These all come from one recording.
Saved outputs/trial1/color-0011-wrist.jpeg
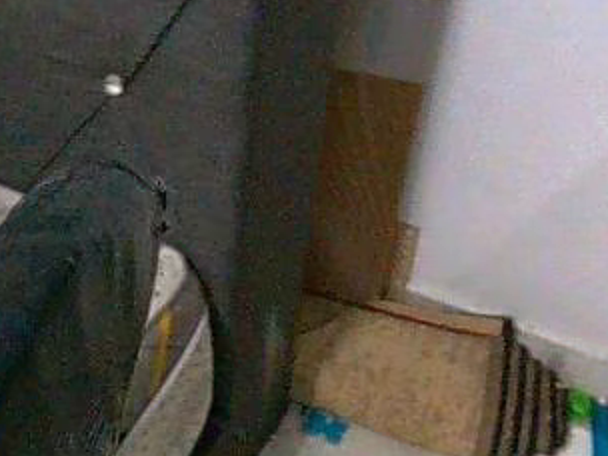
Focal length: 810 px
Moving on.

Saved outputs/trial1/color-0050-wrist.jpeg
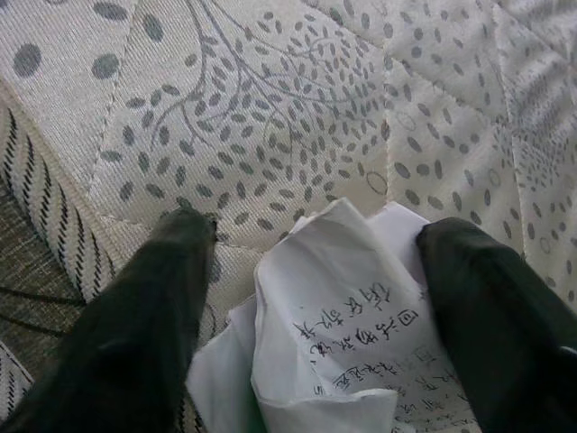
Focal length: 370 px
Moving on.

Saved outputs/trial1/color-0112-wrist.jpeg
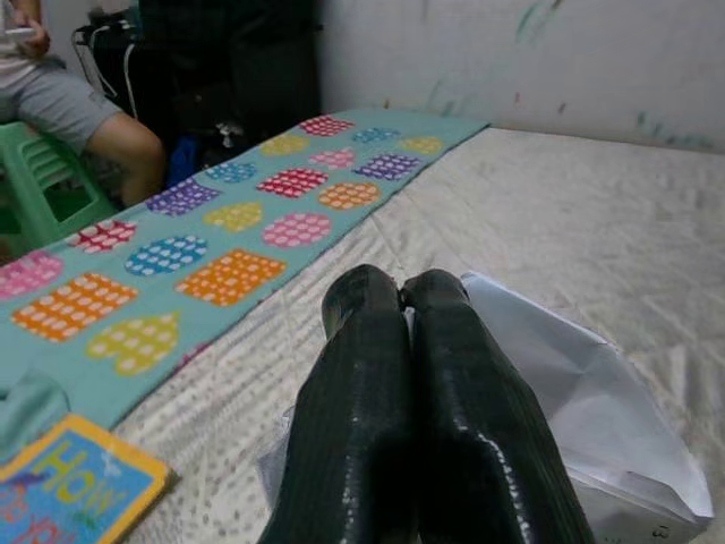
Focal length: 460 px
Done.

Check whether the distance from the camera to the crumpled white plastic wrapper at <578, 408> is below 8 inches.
yes
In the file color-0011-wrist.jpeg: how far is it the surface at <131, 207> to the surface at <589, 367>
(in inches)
45.2 inches
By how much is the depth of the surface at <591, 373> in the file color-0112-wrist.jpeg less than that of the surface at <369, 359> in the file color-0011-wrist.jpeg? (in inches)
39.1 inches
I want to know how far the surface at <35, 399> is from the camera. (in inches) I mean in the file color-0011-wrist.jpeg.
2.7 inches
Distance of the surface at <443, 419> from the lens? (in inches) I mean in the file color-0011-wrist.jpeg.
41.5 inches
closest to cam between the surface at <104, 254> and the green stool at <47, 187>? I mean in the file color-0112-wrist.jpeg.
the surface at <104, 254>
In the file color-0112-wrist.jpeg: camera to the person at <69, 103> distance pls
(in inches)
46.7 inches
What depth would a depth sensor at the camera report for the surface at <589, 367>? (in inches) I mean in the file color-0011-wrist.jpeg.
44.8 inches
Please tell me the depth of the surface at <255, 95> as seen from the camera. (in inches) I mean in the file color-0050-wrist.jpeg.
4.7 inches
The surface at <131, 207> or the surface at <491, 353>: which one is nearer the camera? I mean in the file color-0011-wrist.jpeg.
the surface at <131, 207>
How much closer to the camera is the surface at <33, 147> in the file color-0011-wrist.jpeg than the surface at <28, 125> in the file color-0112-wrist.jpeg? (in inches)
15.1 inches
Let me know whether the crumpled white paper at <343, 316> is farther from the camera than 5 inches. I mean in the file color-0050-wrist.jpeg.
no
